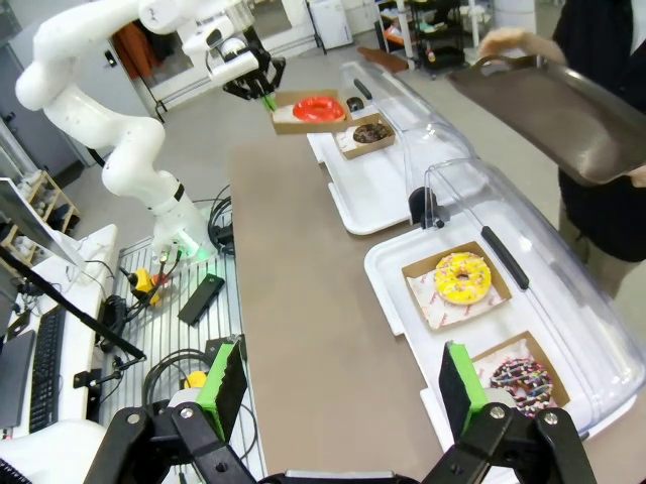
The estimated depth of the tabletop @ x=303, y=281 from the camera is 69 centimeters.
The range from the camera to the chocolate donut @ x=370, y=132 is 89 centimeters.
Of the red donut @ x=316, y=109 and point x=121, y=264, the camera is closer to the red donut @ x=316, y=109.
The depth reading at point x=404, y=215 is 69 centimeters.
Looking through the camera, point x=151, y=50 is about 320 centimeters away.
